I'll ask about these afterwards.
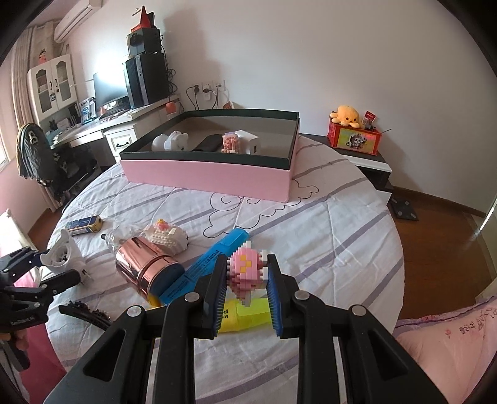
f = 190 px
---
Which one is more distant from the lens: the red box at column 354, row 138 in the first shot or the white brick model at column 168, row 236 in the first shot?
The red box is further.
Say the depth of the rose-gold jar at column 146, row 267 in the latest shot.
Looks like 130mm.
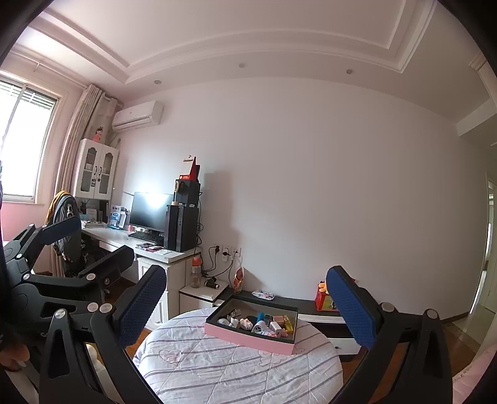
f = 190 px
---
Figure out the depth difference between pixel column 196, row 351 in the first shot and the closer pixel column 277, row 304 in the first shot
Roughly 39mm farther from the camera.
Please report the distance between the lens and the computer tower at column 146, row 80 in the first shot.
About 879mm from the camera.
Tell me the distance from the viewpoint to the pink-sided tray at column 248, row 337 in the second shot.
About 481mm.
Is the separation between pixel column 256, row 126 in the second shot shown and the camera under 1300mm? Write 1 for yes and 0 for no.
0
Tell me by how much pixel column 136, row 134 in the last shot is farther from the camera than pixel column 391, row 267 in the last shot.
by 729mm
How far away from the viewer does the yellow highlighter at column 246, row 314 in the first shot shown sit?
Its depth is about 125mm.
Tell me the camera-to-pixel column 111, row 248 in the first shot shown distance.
181mm from the camera.
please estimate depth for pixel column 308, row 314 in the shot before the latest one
The depth is 66mm.
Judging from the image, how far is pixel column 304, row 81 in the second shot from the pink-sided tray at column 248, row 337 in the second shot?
Approximately 2189mm.
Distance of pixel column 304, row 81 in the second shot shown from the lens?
Roughly 1621mm.
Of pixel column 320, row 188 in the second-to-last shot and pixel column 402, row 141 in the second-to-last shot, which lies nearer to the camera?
That would be pixel column 320, row 188 in the second-to-last shot.
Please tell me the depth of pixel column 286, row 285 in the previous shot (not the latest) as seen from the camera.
90mm.
